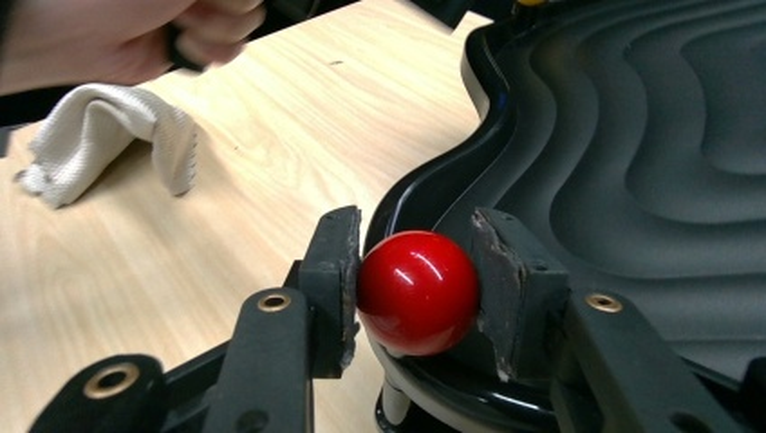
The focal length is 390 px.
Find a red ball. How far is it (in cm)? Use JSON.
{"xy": [418, 291], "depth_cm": 8.9}
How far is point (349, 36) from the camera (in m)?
0.477
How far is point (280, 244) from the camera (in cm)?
27.9
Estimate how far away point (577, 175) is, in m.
0.179
